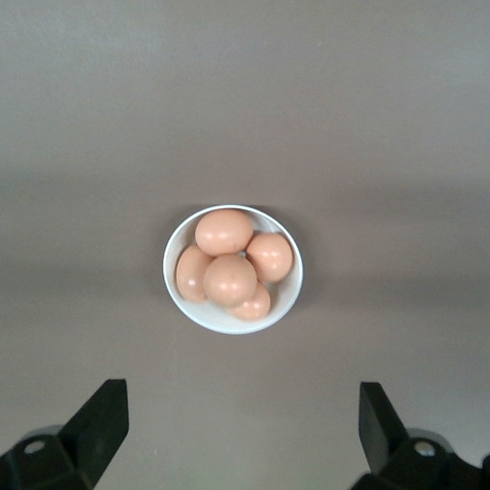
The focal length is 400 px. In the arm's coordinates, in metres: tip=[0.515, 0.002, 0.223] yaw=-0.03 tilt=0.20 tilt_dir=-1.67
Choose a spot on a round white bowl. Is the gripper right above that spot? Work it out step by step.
Round white bowl: at (207, 315)
Going straight down, the gripper lands at: (260, 250)
Error right in the image ≈ -0.050 m
Error up in the image ≈ -0.064 m
Image right, in the arm's axes = (cos(yaw), sin(yaw)) = (cos(-0.03), sin(-0.03)) = (1.000, -0.030)
Image up, in the arm's axes = (-sin(yaw), cos(yaw)) = (0.030, 1.000)
Move = error right × image right + error up × image up = -0.050 × (1.000, -0.030) + (-0.064) × (0.030, 1.000) = (-0.052, -0.062) m
New position = tip + move = (0.515, 0.002) + (-0.052, -0.062) = (0.463, -0.060) m
Length of the move = √((-0.052)² + (-0.062)²) = 0.081 m
Lined up (within 0.02 m)? 0.081 ≥ 0.02, so no
